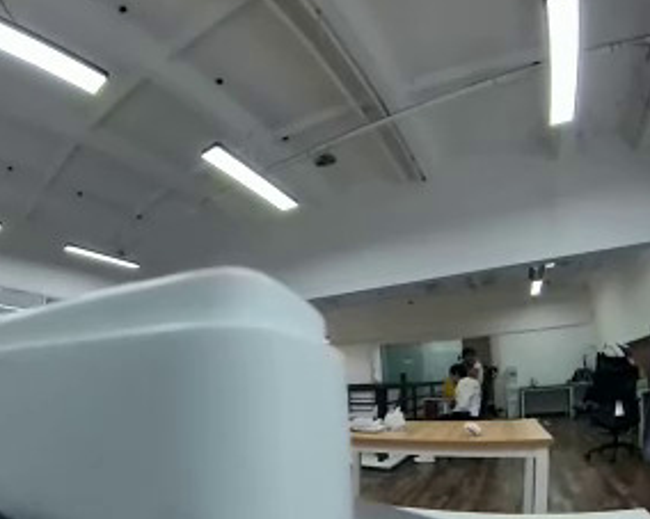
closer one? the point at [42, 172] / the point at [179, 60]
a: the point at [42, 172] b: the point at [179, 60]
b

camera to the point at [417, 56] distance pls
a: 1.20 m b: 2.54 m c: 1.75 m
b

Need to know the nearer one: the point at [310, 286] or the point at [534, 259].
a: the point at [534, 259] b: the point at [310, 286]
a

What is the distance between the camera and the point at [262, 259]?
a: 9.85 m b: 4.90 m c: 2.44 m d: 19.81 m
b

